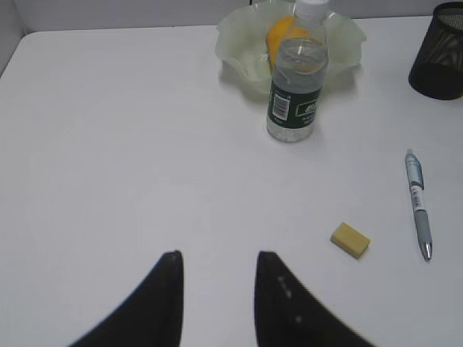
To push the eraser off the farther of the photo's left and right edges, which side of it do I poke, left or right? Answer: right
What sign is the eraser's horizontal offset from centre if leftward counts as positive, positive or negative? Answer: negative
